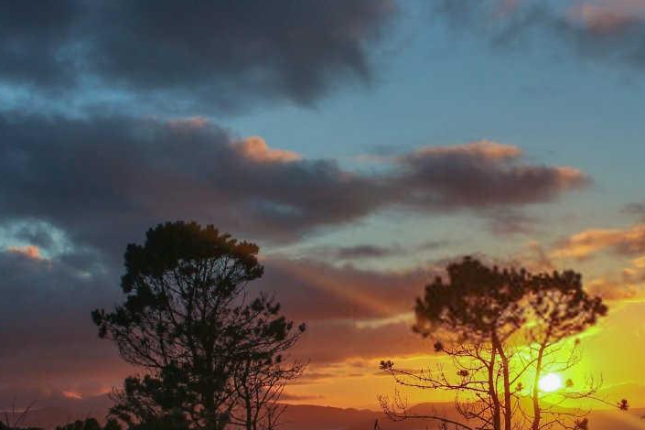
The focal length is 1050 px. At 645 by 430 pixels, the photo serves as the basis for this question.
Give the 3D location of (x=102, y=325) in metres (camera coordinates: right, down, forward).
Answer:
(-4.61, 2.37, 23.01)

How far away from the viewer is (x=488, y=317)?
12857 mm

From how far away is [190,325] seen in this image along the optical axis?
22.9 m

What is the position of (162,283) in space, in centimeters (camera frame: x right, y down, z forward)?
(-337, 148, 2298)

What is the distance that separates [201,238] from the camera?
2296cm

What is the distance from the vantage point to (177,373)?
22405mm

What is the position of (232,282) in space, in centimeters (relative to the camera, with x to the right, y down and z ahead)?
(-191, 148, 2321)

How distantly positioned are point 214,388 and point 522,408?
11.6 meters

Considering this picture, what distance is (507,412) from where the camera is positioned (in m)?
11.8

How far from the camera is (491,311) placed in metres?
12.9

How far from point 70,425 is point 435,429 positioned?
155 inches

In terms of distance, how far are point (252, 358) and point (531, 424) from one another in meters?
12.0

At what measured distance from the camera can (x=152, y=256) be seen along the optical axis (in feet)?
75.4

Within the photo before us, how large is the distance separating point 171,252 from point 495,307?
448 inches

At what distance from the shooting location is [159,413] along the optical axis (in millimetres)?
19502

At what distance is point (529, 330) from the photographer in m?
12.9

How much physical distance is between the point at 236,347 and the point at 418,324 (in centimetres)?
990
